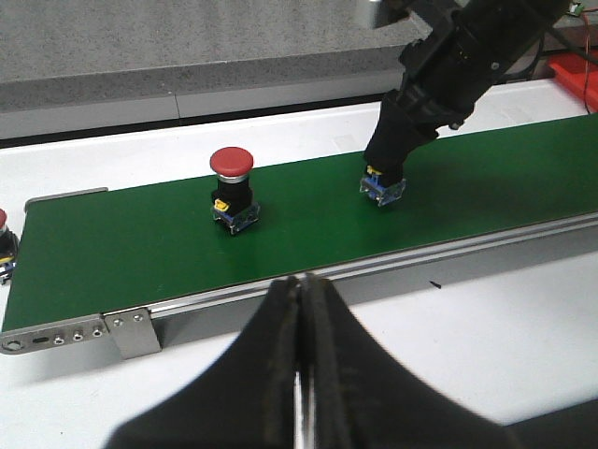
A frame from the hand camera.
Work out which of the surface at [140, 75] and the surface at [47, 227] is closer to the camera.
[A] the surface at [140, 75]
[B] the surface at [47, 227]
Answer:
B
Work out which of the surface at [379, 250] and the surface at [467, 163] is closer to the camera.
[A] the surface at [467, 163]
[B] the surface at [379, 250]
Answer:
B
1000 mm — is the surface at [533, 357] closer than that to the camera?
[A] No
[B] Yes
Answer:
B
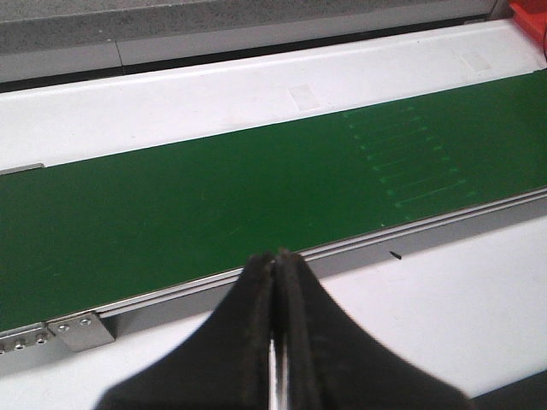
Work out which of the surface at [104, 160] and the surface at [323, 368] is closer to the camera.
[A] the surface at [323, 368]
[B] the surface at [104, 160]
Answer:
A
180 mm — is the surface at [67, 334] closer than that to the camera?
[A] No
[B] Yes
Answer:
A
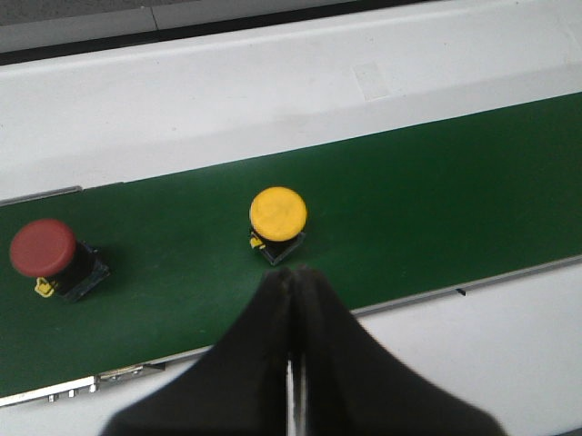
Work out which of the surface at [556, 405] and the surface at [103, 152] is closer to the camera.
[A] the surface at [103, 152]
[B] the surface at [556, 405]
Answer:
B
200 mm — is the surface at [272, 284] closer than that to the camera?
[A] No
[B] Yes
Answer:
B
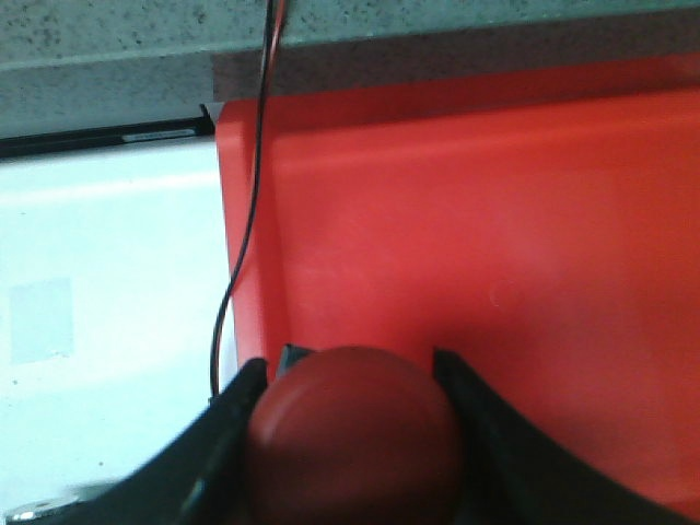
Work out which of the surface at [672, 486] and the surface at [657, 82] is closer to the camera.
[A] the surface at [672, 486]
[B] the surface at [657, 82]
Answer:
A
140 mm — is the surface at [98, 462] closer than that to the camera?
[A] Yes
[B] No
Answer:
B
